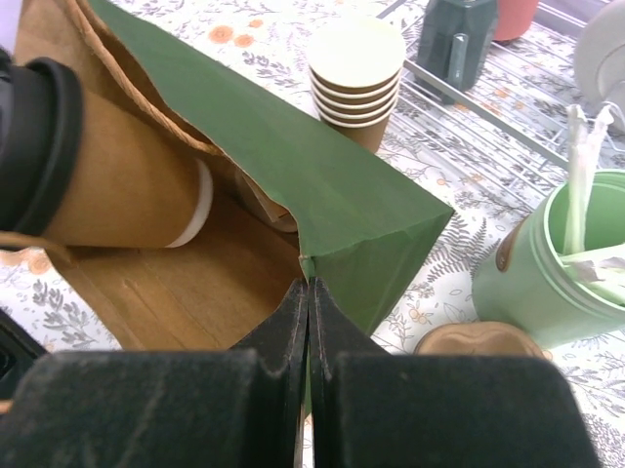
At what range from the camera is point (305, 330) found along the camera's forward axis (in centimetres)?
9.7

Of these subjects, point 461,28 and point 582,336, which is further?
point 461,28

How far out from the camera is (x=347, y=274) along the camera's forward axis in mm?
161

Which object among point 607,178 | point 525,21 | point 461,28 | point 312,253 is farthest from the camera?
point 525,21

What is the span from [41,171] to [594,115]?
22.06 inches

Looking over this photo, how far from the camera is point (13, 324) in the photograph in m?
0.42

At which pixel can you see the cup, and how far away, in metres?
(118, 179), 0.174 metres

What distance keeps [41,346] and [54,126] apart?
35.5 centimetres

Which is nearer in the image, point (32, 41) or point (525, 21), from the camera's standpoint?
point (32, 41)

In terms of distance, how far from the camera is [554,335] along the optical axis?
0.31m

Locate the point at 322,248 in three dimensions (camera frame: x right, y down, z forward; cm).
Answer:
(0.4, 0.4, 14.1)

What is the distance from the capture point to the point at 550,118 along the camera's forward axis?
1.541ft

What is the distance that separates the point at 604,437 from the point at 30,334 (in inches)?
22.50

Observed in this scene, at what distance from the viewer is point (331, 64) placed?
0.34 metres

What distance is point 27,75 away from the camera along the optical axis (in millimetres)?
152

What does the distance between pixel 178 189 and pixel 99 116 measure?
5.7 cm

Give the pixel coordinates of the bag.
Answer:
(294, 146)

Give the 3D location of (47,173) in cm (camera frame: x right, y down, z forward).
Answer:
(-10.3, -2.5, 14.7)

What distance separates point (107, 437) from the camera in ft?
0.10
